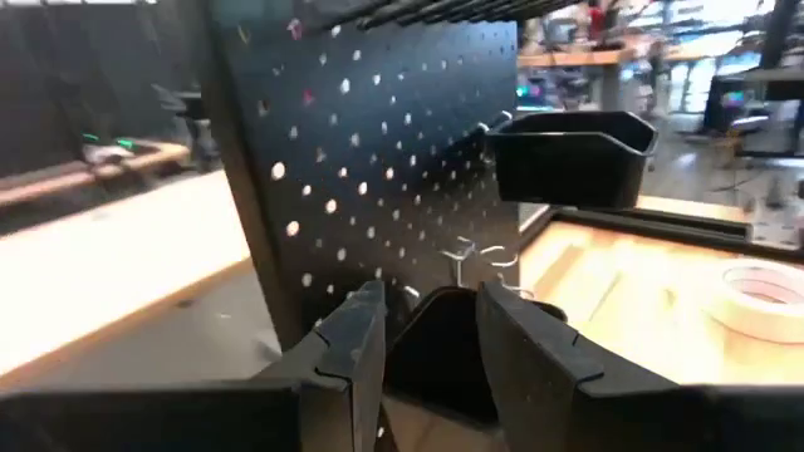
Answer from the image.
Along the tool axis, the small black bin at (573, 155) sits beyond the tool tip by 18.5cm.
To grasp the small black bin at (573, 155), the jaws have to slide right.
